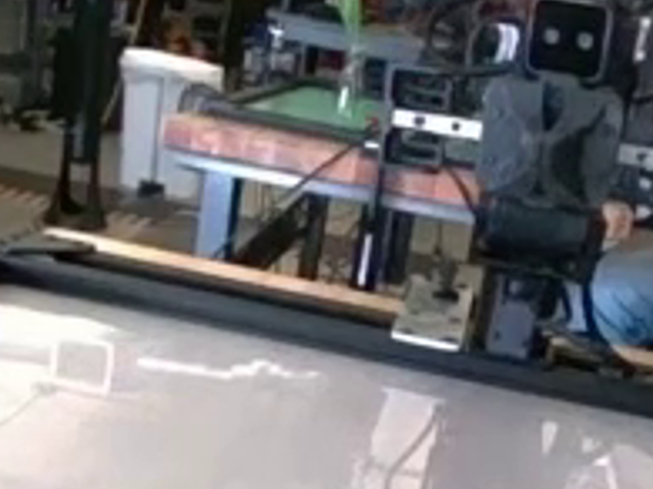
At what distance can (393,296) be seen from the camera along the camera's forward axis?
893 millimetres

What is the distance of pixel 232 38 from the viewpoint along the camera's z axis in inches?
190.36

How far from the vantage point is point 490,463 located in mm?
612

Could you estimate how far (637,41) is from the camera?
616 mm

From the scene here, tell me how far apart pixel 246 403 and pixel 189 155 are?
1239 millimetres

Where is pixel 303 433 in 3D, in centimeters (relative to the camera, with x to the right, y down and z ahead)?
(-1.2, 10.7, 61.5)

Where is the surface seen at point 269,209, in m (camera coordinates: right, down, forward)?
(-0.096, -0.059, 2.055)

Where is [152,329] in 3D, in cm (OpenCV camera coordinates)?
(-11.4, 5.9, 75.2)

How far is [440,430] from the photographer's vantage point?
0.648 metres

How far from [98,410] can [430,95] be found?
10.11 inches

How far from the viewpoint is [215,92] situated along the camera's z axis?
2039 mm

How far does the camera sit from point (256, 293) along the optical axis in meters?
0.837

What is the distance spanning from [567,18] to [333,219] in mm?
1447

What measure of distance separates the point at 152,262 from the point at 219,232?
3.326 ft

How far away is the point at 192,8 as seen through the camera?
15.698 feet

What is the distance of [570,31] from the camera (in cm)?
59.2
